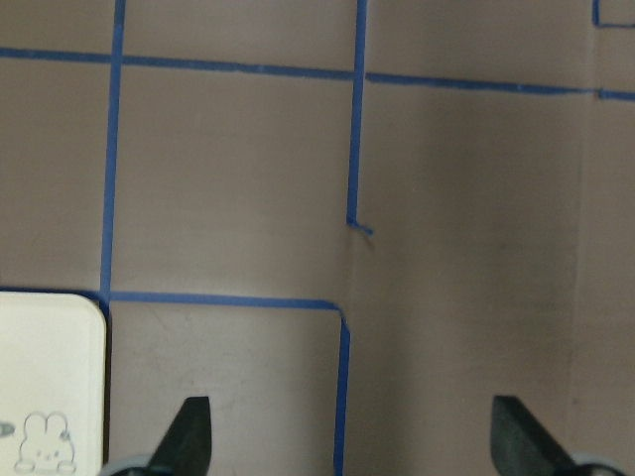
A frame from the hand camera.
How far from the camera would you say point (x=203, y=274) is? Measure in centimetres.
46.5 centimetres
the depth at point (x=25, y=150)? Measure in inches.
17.7 inches
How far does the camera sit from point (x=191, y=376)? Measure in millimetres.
470 millimetres
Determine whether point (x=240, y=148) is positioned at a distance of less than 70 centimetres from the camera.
yes
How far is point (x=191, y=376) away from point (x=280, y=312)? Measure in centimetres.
11.2 centimetres
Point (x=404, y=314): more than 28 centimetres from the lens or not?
yes
